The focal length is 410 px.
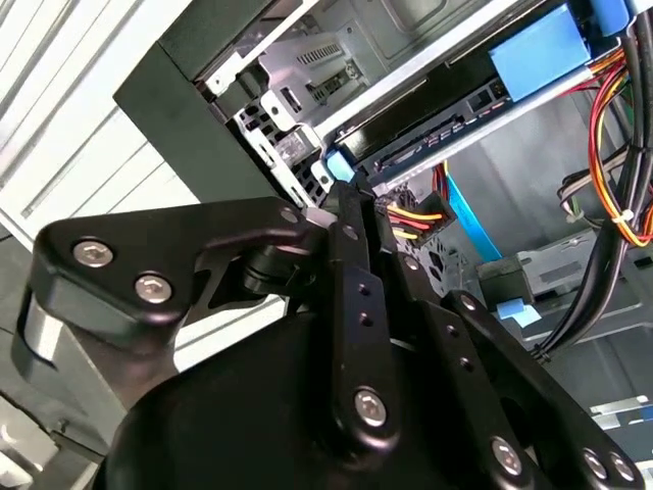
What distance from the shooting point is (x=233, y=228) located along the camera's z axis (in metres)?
0.096

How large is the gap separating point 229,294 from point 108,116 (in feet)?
1.167

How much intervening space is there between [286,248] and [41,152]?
439mm

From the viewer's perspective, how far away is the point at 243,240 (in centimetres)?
9.7

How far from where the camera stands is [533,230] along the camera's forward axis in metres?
0.329

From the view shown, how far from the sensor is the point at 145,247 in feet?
0.255

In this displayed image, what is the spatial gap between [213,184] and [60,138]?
1.078 ft

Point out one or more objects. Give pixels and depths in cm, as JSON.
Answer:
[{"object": "disk", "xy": [429, 132], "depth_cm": 16.3}]

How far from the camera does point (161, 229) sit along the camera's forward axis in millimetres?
84

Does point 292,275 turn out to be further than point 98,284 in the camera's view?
Yes

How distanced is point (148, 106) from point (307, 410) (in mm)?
148

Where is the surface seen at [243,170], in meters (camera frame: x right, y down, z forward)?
(-0.034, -0.030, 0.170)

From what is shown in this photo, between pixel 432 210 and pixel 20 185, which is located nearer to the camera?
pixel 432 210

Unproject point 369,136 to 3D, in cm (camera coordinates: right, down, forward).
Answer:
(1.9, -4.5, 16.9)

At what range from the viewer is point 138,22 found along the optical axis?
0.329m

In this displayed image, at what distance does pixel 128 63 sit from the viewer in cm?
35.0

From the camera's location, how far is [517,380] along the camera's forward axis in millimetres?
97

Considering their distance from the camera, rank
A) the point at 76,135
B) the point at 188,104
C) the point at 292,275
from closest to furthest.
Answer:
the point at 292,275, the point at 188,104, the point at 76,135
